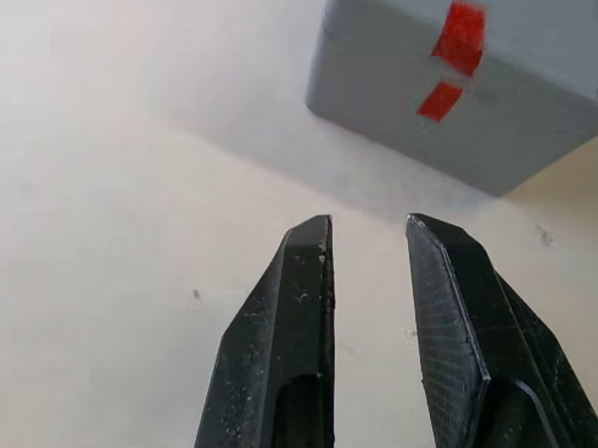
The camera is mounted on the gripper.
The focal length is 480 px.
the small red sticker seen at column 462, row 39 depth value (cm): 11.0
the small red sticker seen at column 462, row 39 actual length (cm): 1.5
